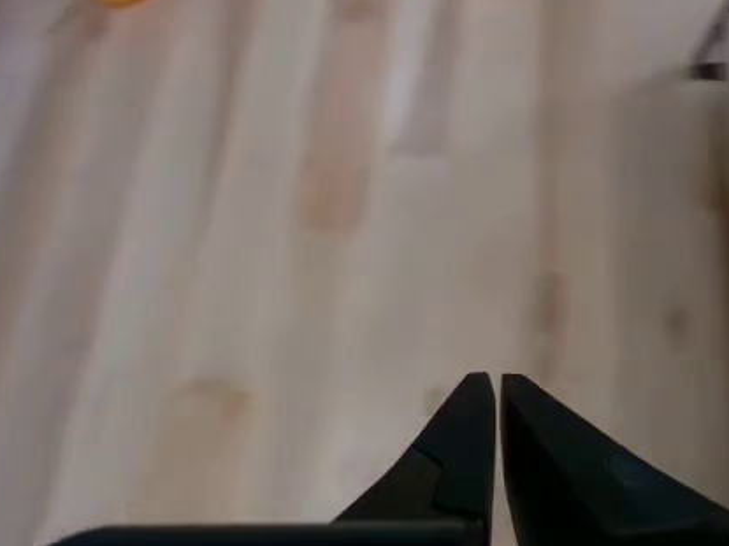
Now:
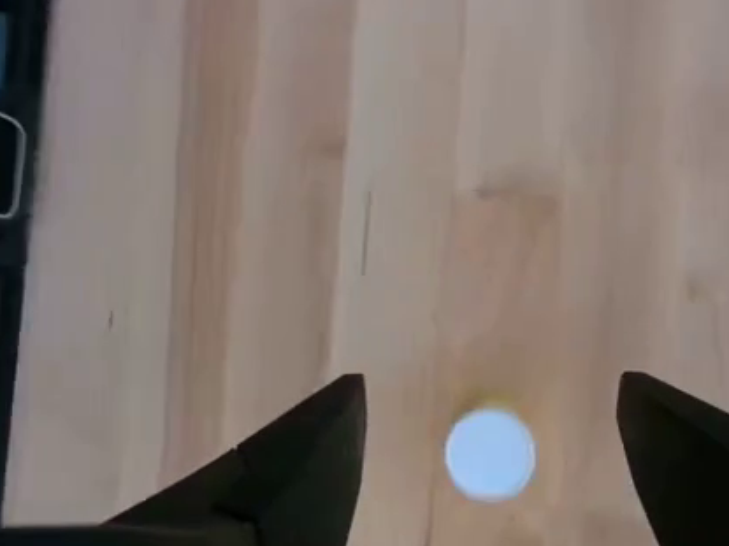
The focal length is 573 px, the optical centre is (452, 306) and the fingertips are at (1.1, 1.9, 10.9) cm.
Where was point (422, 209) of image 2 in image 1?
[145, 397]
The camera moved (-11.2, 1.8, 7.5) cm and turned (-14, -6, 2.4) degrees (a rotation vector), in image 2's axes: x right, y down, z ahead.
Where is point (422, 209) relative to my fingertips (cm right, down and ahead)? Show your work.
In image 1: (145, 397)
Lens distortion: small
Without the rotation = (145, 397) rotated by (14, 6, -2.4) degrees = (222, 266)
Disparity in x = 222 − 422 = -200 px
Pixels from centre = 222 − 452 = -230 px
Depth = (focal length × move right − pixels from centre × move ahead) / disparity = (573 × (-11.2) − (-230) × 7.5) / (-200) = (-6417.6 − (-1725)) / (-200) = -4692.6 / (-200) = 23.5 cm
Right of the camera = (x − centre x) × depth / focal length = (422 − 452) × 23.5 / 573 = -1.2 cm
Down from the camera = (y − centre y) × depth / focal length = (209 − 306) × 23.5 / 573 = -4.0 cm
From the fingertips = (right, down, depth) − fingertips = (-1.2, -4.0, 23.5) − (1.1, 1.9, 10.9) = (-2.3, -5.9, 12.6) cm
If I closed now, would that point be between the fingertips? no
